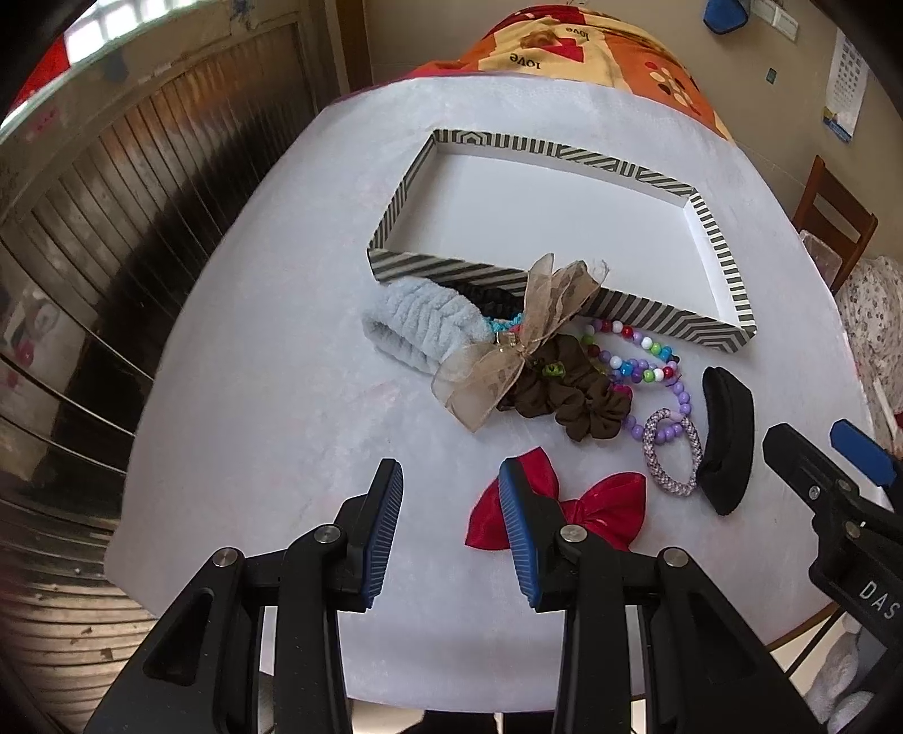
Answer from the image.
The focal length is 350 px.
If crop_x is updated from the pale blue fluffy scrunchie at (424,328)'s center x to the red satin bow at (593,511)'s center x, does the crop move toward the right or left? Format: JSON Answer: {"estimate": "right"}
Suppose wrapping paper unrolled sideways across the frame reached the red satin bow at (593,511) first and the pale blue fluffy scrunchie at (424,328) second. Which edge, left or right, did it start at? Format: JSON Answer: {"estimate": "right"}
